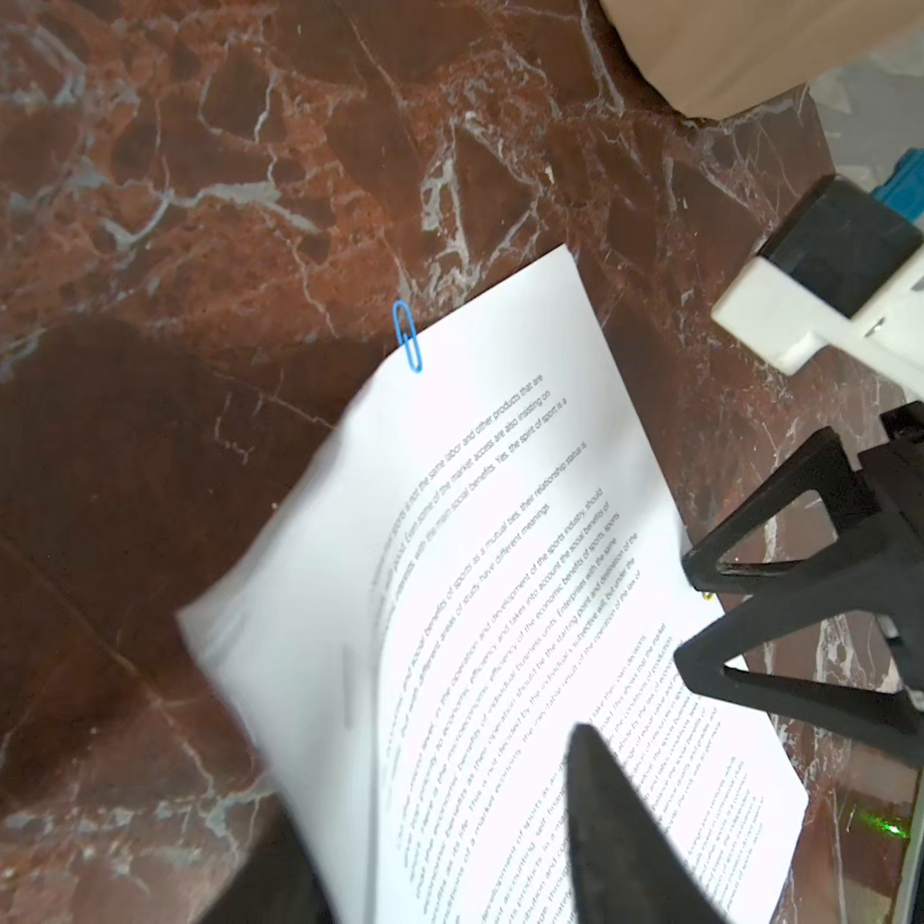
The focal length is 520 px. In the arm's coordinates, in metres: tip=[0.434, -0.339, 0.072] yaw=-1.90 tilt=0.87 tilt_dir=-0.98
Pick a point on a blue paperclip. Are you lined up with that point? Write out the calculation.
Blue paperclip: at (408, 335)
Going straight down, the gripper lands at: (343, 692)
Offset right in the image ≈ 0.017 m
Offset up in the image ≈ 0.099 m
Image right, in the arm's axes = (cos(yaw), sin(yaw)) = (cos(-1.90), sin(-1.90)) = (-0.323, -0.946)
Image up, in the arm's axes = (-sin(yaw), cos(yaw)) = (0.946, -0.323)
Move = offset right * image right + offset up * image up = 0.017 * (-0.323, -0.946) + 0.099 * (0.946, -0.323) = (0.088, -0.048) m
Target = tip + move = (0.434, -0.339) + (0.088, -0.048) = (0.522, -0.387) m
Distance to move = sqrt(0.088^2 + (-0.048)^2) = 0.100 m
Lined up (within 0.02 m)? 0.100 >= 0.02, so no
